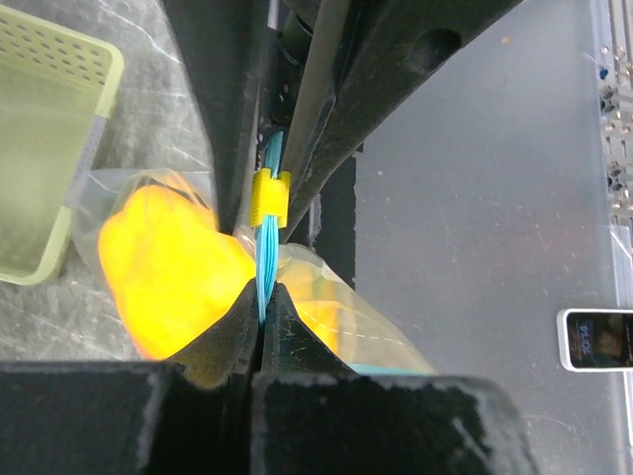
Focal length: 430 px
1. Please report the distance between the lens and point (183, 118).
44.0 cm.
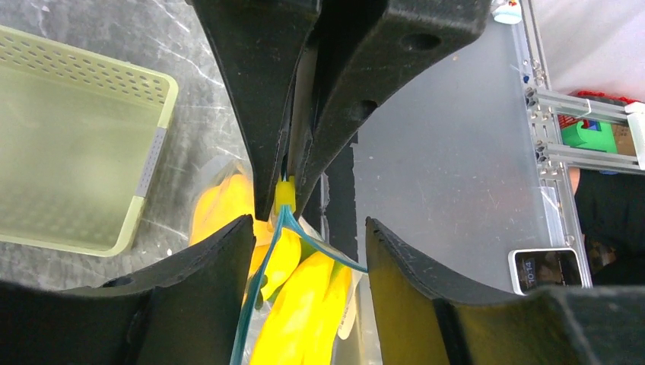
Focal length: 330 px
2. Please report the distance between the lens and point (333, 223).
47.6 cm.
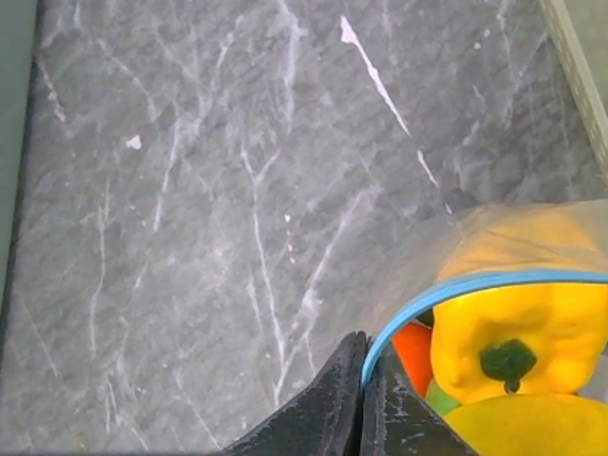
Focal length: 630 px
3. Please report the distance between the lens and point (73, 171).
50.7 cm.
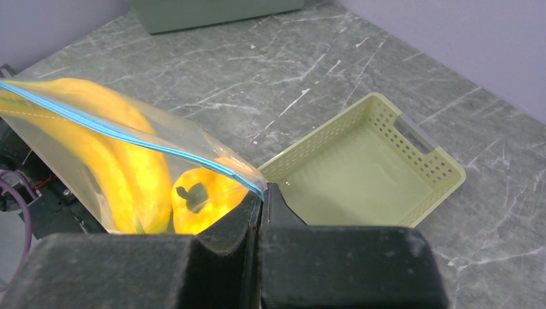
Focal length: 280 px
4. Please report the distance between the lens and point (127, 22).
69.5 cm.
